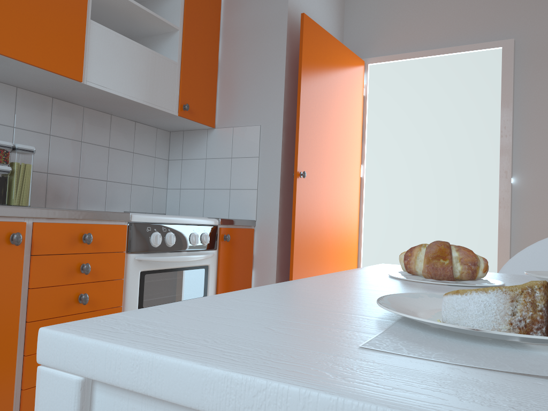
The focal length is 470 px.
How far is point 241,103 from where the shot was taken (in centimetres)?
282

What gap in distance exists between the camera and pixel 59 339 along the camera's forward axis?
0.97 ft

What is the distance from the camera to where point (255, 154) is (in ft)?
8.99

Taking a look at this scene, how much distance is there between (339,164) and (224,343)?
2807 millimetres

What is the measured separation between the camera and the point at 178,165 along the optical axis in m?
3.01

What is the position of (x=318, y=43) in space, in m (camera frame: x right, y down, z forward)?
(0.35, -0.92, 2.78)

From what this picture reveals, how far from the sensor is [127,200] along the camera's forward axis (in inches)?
108

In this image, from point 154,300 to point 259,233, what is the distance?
0.87 m

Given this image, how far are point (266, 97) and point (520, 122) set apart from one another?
1567 mm

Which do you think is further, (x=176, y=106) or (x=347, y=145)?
(x=347, y=145)

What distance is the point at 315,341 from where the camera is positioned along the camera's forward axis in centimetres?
30

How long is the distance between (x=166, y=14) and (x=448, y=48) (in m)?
1.82

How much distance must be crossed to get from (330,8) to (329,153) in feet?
3.61

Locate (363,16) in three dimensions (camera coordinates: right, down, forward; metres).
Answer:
(0.75, -1.33, 3.44)

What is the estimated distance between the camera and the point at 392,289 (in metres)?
0.59

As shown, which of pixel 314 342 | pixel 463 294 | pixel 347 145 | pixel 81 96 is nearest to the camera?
pixel 314 342

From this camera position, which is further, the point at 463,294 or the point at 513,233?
the point at 513,233

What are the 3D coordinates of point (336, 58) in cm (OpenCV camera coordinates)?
(48, -89, 298)

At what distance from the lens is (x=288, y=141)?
2.74 m

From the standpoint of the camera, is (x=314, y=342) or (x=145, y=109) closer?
(x=314, y=342)

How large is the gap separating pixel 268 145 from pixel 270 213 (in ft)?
1.28

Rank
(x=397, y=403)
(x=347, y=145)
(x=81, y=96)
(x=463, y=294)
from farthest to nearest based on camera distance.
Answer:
(x=347, y=145) → (x=81, y=96) → (x=463, y=294) → (x=397, y=403)

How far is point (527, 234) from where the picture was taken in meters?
2.84
